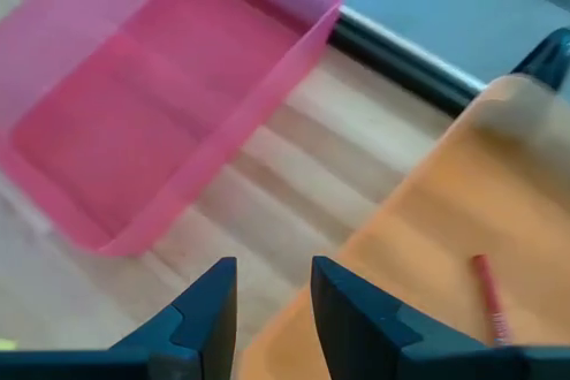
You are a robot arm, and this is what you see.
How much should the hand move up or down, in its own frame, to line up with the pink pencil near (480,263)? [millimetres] down: 72 mm
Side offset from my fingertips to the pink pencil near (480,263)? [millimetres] right: 156 mm
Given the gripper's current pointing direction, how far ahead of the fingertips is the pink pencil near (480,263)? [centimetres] around 13.6 cm
